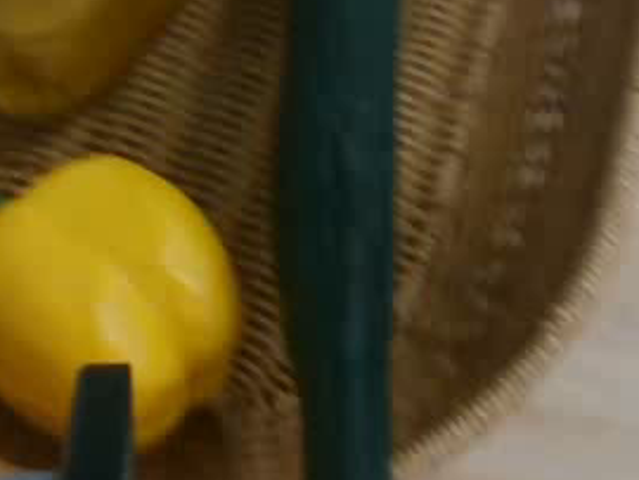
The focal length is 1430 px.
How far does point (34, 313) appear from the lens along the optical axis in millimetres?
384

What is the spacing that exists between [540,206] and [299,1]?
3.88 inches

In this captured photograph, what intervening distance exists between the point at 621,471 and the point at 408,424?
0.070 metres

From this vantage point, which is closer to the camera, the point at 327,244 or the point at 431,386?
the point at 327,244

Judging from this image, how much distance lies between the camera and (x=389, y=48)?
42.3cm

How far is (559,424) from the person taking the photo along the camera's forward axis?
45.7 cm

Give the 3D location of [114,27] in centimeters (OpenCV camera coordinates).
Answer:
(-6.5, -6.8, 45.0)

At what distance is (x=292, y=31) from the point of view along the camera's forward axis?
0.431m

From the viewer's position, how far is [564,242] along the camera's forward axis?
1.378 ft

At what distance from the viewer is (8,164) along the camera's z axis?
474 mm

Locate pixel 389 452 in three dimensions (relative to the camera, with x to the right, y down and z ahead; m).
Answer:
(0.018, 0.055, 0.377)

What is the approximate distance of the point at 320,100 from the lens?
40.6 cm

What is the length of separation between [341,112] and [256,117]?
83 millimetres

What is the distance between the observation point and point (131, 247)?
1.291 ft

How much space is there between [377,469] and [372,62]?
0.118 m

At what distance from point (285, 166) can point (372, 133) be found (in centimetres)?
2.6

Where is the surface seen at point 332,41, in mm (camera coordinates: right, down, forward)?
(4, -58, 418)

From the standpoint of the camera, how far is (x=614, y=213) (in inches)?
15.54

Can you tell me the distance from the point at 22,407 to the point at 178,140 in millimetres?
117
